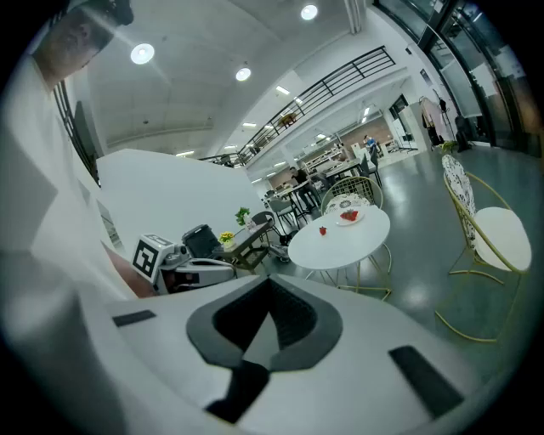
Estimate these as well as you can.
The camera is separated from the surface at [295, 146] by 16.5 feet.
In the comparison between the surface at [201, 114] and the surface at [171, 273], the closer to the camera is the surface at [171, 273].
From the surface at [219, 123] to the surface at [171, 273] it is 22.6 feet.
Of the surface at [223, 215] and the surface at [219, 123], the more remote from the camera is the surface at [219, 123].
Measured from the camera, the farther of the surface at [378, 245] and the surface at [378, 220] is the surface at [378, 220].
